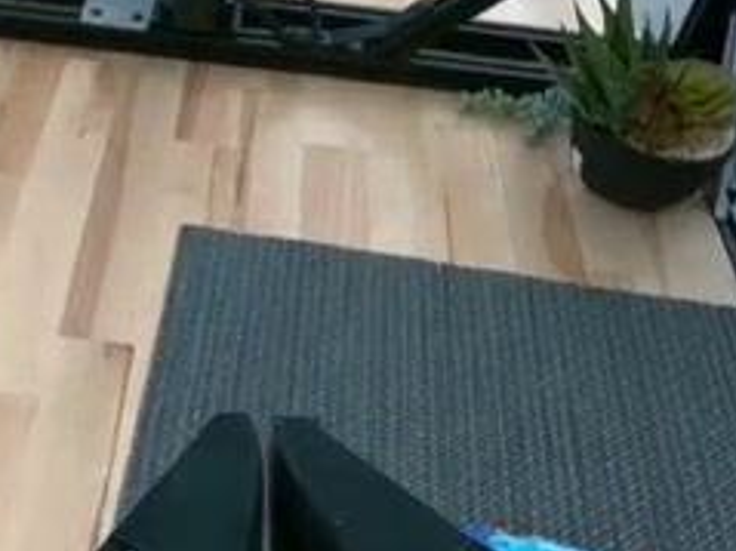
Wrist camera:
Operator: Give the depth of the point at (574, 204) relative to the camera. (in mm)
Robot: About 692 millimeters from the camera.
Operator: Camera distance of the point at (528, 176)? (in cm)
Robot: Somewhere near 70.2 centimeters.
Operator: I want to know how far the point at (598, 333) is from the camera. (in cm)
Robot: About 61.0 centimeters from the camera.
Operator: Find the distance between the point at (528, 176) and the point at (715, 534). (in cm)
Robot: Just about 26.8 centimeters.
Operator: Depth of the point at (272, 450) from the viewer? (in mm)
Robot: I'd estimate 97 millimeters.
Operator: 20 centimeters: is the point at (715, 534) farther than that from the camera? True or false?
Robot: true
